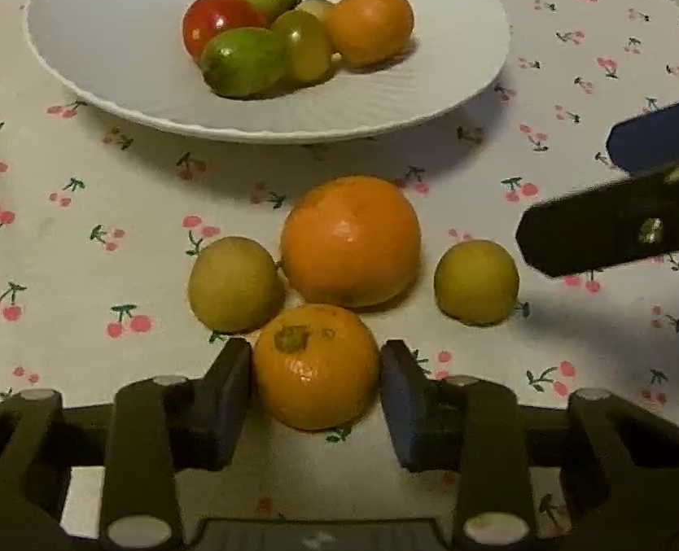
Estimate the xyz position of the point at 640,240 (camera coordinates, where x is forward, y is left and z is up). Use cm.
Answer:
(11.6, -6.3, 0.6)

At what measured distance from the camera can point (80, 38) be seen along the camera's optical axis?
8.71 inches

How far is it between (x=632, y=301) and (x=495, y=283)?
66mm

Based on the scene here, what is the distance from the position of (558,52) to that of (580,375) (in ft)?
0.644

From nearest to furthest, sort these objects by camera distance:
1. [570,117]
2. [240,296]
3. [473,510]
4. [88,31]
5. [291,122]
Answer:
[473,510] < [240,296] < [291,122] < [88,31] < [570,117]

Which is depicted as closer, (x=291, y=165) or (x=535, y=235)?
(x=535, y=235)

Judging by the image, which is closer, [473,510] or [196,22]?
[473,510]

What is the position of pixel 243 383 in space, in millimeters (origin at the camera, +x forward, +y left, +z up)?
(143, 23, -26)

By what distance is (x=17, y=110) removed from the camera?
232 millimetres

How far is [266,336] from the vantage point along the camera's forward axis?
15.7cm

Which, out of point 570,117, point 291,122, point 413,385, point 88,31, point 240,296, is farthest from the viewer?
point 570,117

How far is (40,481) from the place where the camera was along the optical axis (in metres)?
0.074

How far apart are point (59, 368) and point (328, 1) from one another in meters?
0.202

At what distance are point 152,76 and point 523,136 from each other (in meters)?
0.162

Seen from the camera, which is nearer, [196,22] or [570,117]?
[196,22]

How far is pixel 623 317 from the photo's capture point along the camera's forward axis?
202 mm

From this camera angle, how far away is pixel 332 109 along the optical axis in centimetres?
22.5

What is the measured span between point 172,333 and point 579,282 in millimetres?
143

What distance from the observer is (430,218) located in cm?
21.9

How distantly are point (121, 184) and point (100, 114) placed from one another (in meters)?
0.044

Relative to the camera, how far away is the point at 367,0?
0.231m

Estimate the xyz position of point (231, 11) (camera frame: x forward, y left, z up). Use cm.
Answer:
(23.6, 4.5, 11.1)

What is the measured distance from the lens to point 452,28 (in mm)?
256
